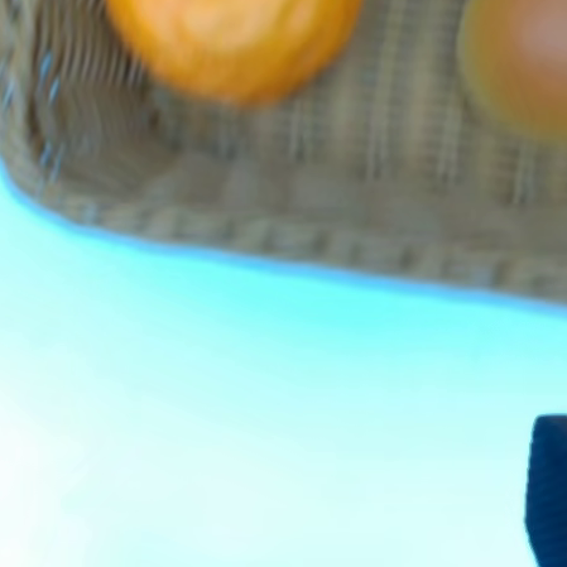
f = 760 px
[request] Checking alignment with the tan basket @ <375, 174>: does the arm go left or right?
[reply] In this image, the tan basket @ <375, 174> sits on the gripper's right.
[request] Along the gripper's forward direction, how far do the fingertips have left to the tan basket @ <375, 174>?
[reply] The forward distance from the fingertips along the approach axis to the tan basket @ <375, 174> is 6.1 in.
